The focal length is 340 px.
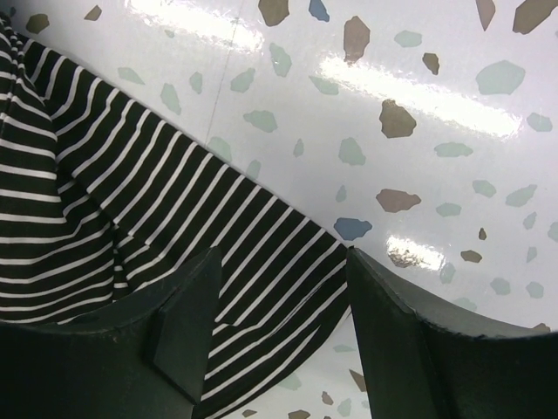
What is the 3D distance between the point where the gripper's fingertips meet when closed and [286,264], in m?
0.036

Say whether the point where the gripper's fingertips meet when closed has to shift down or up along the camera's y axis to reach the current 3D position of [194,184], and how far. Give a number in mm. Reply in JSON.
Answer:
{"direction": "up", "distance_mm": 34}

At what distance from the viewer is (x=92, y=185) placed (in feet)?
0.583

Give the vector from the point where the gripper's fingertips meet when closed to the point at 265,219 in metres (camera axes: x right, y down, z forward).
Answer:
(-0.009, -0.015, 0.032)

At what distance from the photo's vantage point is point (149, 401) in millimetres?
74

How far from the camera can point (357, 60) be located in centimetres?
15.6

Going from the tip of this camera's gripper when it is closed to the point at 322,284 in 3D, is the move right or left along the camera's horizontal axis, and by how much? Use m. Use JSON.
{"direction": "right", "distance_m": 0.021}

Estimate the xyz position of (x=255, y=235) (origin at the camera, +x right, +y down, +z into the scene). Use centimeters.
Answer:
(-1.7, 1.1, 18.4)

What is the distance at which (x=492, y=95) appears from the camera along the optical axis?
15.2 centimetres

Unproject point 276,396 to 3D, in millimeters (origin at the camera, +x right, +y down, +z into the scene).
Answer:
(-6, 113, 212)

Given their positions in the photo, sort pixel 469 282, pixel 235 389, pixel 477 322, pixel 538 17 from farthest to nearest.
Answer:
1. pixel 235 389
2. pixel 469 282
3. pixel 538 17
4. pixel 477 322

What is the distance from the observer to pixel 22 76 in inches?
5.84

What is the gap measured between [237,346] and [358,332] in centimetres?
10.0

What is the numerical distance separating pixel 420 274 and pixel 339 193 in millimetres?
60

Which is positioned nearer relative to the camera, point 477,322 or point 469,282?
point 477,322

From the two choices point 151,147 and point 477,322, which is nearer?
point 477,322

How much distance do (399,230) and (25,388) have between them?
0.160 metres

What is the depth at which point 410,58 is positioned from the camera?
153 mm

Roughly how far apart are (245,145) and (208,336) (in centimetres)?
9.4

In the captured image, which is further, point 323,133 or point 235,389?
point 235,389

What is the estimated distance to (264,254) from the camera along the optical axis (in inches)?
7.30

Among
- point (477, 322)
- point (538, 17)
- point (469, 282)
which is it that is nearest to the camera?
point (477, 322)

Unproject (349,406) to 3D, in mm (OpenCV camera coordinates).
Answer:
(38, 116, 206)

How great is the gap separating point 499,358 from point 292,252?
0.138m

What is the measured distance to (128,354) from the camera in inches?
2.45

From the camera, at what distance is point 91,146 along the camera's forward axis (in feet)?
0.589

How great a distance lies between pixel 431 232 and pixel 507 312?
6.0 cm
